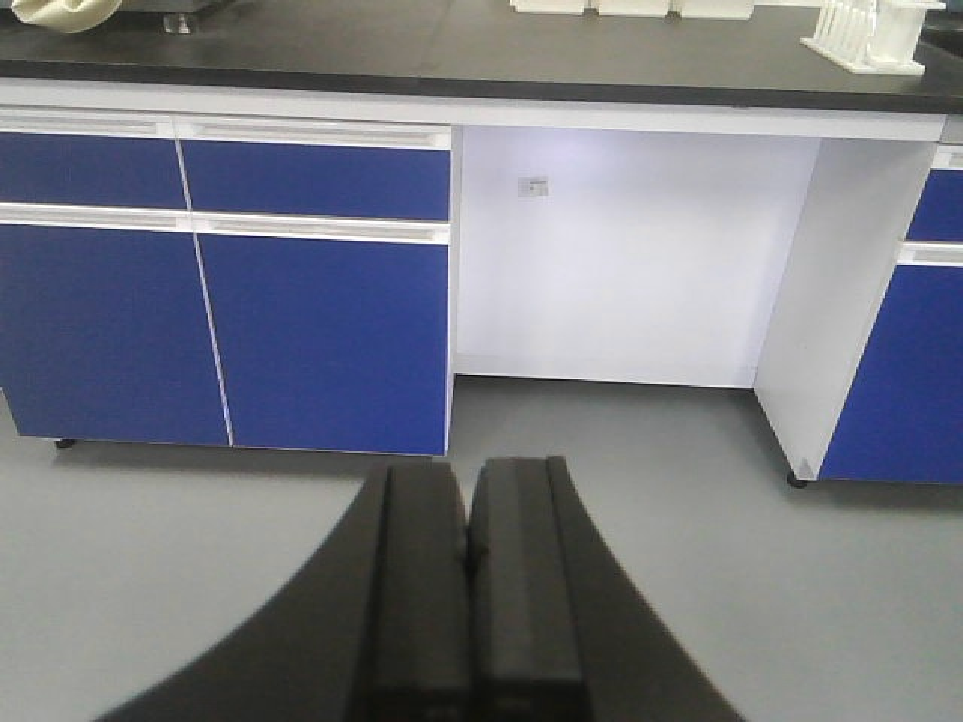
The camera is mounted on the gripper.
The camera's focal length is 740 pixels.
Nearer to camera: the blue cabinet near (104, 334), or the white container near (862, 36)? The white container
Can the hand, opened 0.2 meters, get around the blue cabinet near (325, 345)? No
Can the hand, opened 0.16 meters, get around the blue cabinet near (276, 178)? Yes
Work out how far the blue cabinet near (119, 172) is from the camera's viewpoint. 1.095 meters
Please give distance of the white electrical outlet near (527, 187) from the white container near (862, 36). 0.584 meters
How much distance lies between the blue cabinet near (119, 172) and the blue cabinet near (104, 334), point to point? 0.299 meters
